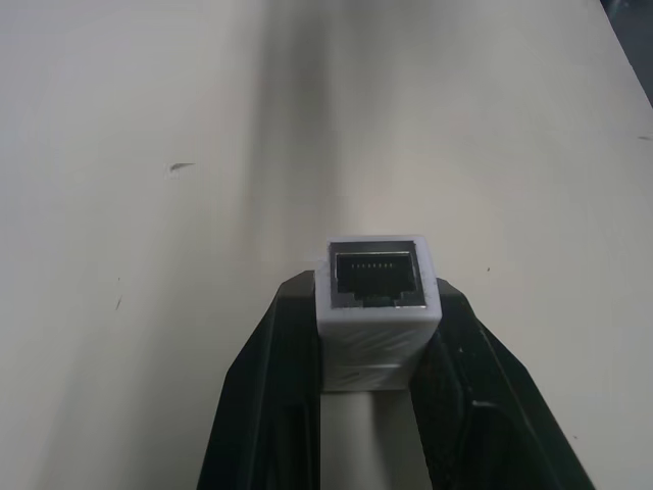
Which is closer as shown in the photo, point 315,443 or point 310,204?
point 315,443

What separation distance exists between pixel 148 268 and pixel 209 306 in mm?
21

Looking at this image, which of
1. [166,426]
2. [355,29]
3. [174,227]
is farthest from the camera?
[355,29]

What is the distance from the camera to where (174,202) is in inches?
4.62

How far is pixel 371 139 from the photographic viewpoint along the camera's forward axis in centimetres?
13.2

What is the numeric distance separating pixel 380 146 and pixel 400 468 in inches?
3.62

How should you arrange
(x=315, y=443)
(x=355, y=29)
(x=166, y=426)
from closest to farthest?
(x=315, y=443) < (x=166, y=426) < (x=355, y=29)

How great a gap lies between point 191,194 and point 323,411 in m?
0.073

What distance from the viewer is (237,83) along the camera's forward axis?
14.5cm

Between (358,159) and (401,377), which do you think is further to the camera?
(358,159)

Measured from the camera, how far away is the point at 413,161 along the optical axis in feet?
0.418

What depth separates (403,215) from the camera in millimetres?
117

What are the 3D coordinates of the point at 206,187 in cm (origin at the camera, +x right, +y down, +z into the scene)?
(-3.6, -1.8, 12.1)

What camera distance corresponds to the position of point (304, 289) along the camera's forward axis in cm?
8.0

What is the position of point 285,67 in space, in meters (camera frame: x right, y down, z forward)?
(-0.015, -0.067, 0.150)

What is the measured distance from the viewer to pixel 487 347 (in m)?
0.067

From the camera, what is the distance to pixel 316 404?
0.061 m

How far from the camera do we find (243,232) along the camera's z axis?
0.113 m

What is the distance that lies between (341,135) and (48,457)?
0.374ft

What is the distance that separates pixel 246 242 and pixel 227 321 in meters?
0.023

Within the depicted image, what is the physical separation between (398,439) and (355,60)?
131mm

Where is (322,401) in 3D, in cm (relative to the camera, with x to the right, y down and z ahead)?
(-0.1, 3.3, 8.6)

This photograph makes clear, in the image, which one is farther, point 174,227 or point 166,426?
point 174,227
